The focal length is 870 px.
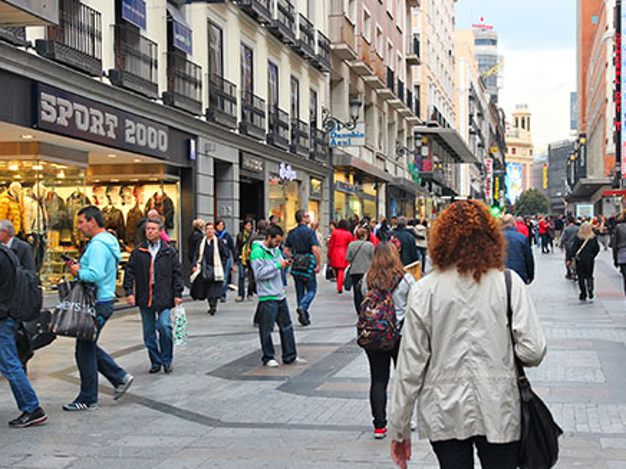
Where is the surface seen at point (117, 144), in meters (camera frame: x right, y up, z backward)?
(-3.69, 1.70, -16.49)

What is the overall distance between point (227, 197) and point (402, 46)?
26334 millimetres

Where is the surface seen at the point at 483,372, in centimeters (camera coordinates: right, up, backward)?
(66, -53, -334)

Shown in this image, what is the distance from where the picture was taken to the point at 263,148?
25.4 meters

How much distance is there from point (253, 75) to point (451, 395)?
2184 cm

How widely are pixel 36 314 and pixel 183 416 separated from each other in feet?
4.85

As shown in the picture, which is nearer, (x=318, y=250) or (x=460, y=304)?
(x=460, y=304)

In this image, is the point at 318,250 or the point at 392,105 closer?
the point at 318,250

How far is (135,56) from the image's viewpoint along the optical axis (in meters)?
17.1

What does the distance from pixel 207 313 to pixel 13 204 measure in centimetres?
387

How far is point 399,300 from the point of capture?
21.5ft

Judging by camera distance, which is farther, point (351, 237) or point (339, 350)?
point (351, 237)

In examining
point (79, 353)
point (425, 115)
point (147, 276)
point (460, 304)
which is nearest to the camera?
point (460, 304)

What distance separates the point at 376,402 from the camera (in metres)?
6.47

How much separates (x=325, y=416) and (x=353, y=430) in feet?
1.93

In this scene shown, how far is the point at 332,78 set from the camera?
3370cm

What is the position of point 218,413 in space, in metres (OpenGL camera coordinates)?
(-0.81, -1.55, -7.49)

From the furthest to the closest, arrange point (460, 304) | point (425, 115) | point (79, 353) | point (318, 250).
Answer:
point (425, 115) > point (318, 250) > point (79, 353) > point (460, 304)

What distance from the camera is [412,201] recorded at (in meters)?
55.9

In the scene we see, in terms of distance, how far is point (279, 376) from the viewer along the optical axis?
9250 millimetres

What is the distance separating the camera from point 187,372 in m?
9.64

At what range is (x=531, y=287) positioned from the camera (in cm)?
2079

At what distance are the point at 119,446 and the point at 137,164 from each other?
537 inches
